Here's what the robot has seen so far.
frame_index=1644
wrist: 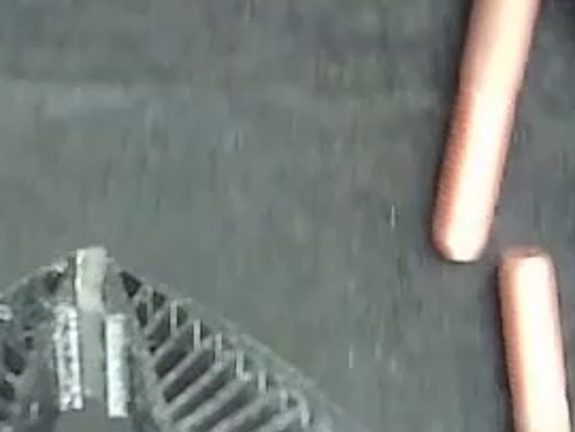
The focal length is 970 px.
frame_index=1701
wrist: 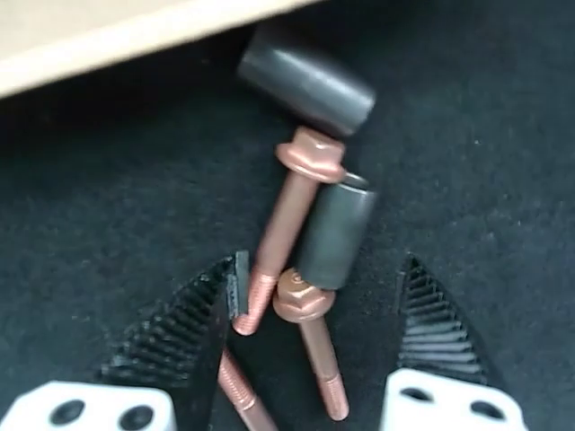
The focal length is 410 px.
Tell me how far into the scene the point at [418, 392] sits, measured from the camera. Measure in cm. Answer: ~8.0 centimeters
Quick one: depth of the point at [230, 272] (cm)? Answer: ~11.6 centimeters
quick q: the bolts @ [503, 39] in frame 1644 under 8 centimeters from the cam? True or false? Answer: false
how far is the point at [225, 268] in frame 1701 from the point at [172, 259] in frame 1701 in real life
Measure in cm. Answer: ~4.0 centimeters
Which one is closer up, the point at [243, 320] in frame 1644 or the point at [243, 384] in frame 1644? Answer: the point at [243, 384] in frame 1644
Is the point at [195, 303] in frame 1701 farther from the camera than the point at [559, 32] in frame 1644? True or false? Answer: false
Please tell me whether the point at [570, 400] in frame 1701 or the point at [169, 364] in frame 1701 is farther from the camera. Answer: the point at [570, 400] in frame 1701
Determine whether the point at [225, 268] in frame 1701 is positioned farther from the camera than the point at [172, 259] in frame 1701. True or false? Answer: false
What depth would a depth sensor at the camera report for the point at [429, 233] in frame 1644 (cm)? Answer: ~15.7 centimeters
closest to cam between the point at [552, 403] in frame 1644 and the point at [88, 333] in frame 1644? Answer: the point at [88, 333] in frame 1644
